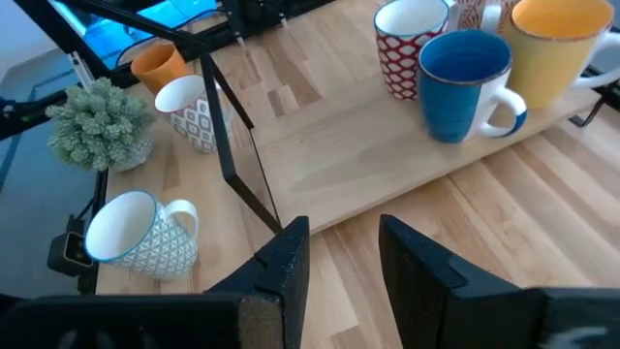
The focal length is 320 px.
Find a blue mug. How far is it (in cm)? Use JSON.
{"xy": [466, 56], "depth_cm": 33.6}
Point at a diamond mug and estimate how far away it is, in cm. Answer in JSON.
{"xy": [140, 247], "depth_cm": 32.6}
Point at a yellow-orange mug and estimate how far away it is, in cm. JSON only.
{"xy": [549, 47], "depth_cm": 29.8}
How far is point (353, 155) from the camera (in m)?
0.401
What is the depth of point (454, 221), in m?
0.369
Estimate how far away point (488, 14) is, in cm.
35.1
